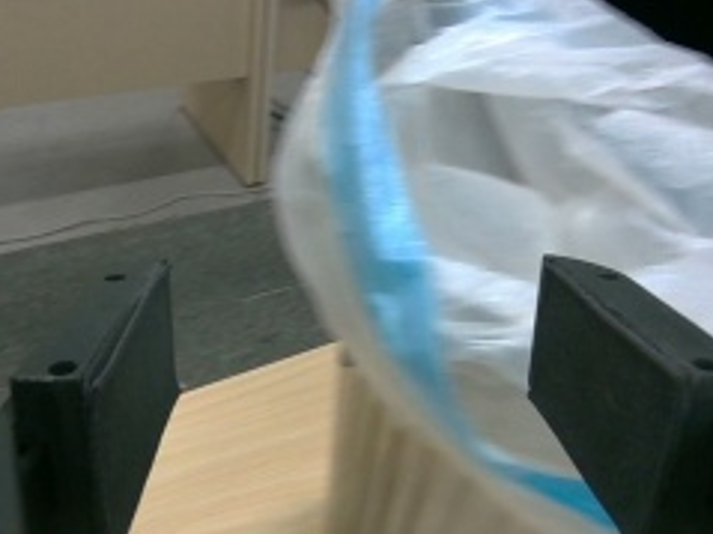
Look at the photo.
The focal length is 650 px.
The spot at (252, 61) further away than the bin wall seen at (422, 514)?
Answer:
yes
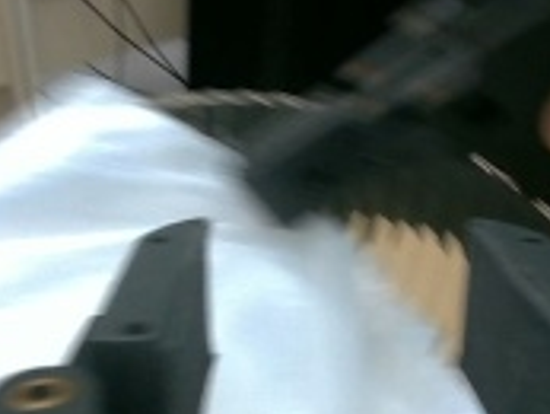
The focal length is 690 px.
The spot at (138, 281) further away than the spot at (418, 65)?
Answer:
no
